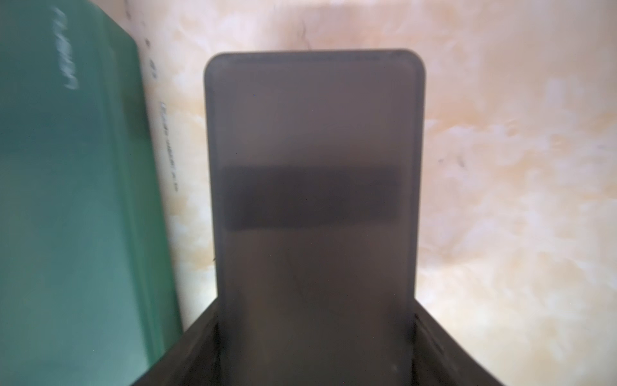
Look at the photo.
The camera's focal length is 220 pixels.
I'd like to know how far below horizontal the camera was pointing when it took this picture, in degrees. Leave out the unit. 84
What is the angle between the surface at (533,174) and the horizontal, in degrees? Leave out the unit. 0
